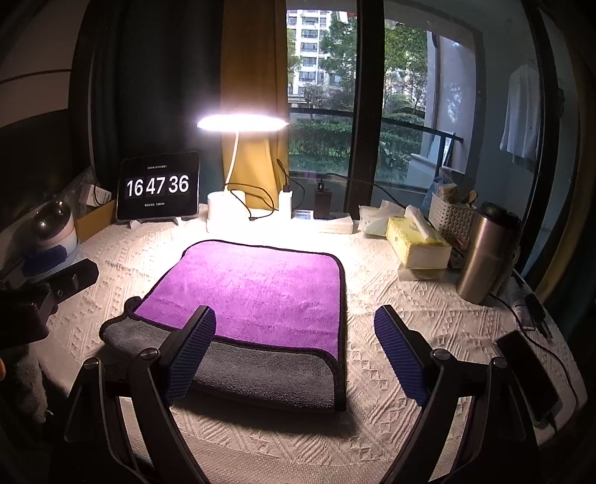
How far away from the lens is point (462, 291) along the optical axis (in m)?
0.323

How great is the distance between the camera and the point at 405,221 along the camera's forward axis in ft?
1.391

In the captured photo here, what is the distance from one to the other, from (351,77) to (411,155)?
230.0 centimetres

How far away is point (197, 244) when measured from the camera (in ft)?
1.488

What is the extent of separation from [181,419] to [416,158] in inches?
116.28

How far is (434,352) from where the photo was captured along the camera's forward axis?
0.228 feet

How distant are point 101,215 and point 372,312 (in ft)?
2.234

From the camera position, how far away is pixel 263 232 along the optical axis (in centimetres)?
51.9

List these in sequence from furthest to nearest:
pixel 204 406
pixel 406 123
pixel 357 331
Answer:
pixel 406 123
pixel 357 331
pixel 204 406

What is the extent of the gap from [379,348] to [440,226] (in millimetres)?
356

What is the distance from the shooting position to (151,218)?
522 mm

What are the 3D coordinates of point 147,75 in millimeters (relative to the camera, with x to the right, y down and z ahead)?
(-417, -475, 416)

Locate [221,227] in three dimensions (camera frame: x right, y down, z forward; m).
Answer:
(-0.170, -0.036, 0.514)

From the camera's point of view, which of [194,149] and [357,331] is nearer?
[357,331]

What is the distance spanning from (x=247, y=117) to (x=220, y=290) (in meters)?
0.276

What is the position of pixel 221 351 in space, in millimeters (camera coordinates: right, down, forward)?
(-84, 124, 233)

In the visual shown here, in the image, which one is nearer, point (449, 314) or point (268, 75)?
point (449, 314)

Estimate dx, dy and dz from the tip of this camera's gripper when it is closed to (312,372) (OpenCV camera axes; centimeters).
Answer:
(1.7, 10.1, 8.8)

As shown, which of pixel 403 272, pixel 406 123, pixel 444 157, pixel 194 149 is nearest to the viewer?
pixel 403 272

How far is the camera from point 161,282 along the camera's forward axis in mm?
333

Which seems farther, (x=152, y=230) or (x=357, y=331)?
(x=152, y=230)

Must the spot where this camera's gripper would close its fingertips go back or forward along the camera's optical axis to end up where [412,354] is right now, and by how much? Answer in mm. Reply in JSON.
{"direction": "back", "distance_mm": 58}

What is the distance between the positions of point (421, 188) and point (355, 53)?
6.759 feet

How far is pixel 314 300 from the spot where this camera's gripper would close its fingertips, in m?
0.205

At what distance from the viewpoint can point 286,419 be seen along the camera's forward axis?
17.5 cm

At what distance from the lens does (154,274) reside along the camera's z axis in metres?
0.354

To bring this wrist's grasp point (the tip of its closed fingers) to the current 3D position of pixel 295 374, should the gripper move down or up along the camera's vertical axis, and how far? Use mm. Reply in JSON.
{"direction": "down", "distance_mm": 101}
